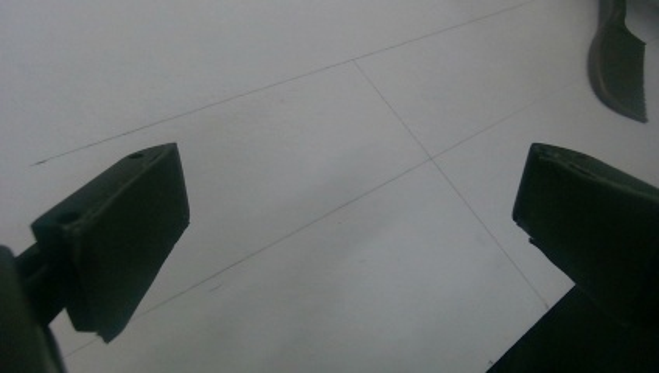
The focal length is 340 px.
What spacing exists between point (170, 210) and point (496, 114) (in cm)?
24.0

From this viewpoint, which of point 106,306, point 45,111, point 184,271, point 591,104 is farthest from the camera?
point 591,104

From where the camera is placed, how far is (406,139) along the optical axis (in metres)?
0.22

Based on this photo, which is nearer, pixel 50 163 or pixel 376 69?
pixel 50 163

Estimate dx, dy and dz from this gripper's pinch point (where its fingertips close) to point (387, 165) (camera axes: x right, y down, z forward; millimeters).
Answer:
(31, -8, 100)

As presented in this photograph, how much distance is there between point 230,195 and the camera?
0.18 m

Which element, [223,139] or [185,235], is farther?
[223,139]

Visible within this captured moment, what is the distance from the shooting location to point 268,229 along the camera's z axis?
17.4 cm

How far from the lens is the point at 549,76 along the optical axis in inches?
11.07

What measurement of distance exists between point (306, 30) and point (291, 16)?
17 mm

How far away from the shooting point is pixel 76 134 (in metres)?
0.17

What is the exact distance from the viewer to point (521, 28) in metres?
0.30

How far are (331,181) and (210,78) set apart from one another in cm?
10.0

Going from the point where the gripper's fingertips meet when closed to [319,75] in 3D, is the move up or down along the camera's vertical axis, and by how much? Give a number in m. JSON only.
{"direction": "up", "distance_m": 0.071}

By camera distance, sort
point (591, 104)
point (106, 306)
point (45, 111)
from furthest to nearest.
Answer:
1. point (591, 104)
2. point (45, 111)
3. point (106, 306)

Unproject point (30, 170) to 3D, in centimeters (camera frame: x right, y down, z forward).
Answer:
(-14.4, -0.8, 16.2)

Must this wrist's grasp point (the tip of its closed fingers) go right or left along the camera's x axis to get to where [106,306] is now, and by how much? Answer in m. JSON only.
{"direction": "left", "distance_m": 0.045}

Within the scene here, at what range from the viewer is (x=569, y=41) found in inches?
12.27

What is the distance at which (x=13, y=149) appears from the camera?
0.16 metres

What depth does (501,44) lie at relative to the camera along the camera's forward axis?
0.29 metres

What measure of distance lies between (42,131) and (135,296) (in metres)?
0.16

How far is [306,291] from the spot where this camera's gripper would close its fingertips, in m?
0.08

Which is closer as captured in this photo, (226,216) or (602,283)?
(602,283)

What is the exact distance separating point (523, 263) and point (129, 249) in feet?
0.67

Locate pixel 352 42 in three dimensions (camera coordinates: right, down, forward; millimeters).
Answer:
(17, -108, 252)

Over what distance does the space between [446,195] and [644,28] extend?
33.5cm

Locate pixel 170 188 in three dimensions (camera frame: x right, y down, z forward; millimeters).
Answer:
(-38, 0, 80)
